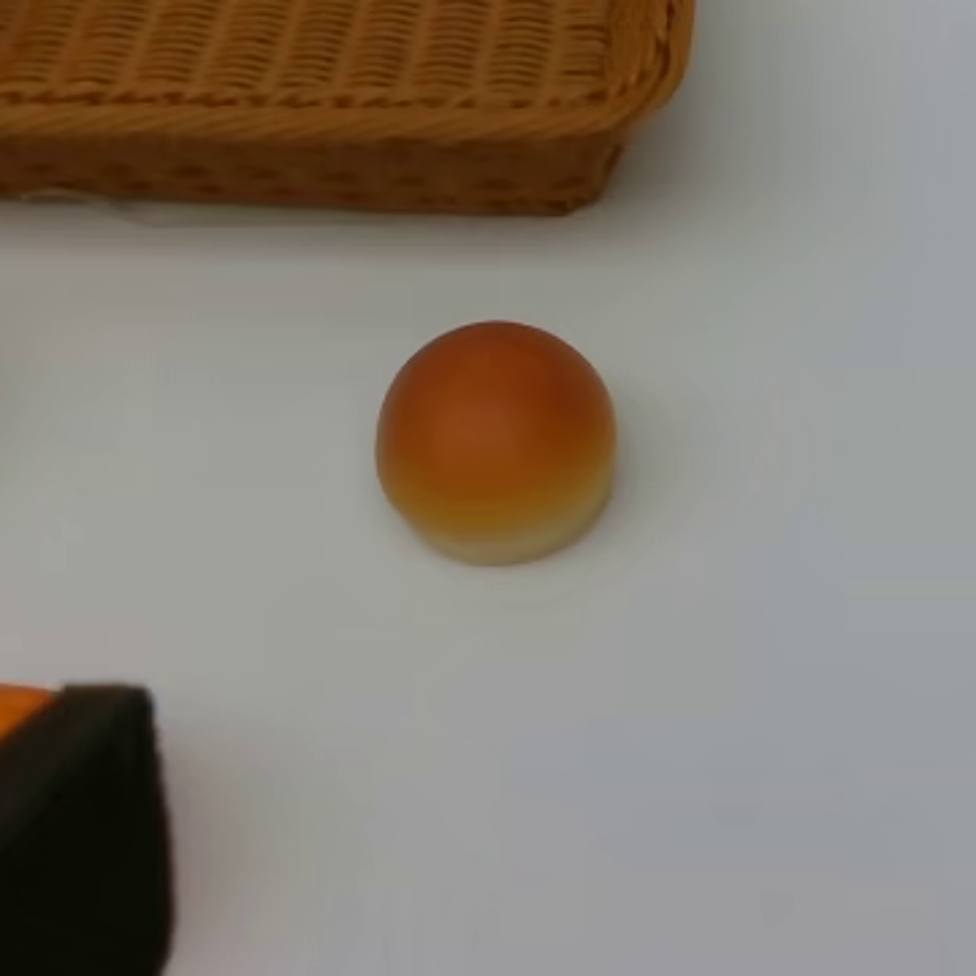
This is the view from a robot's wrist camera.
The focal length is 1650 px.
From the image, the width of the peach is estimated at 6 cm.
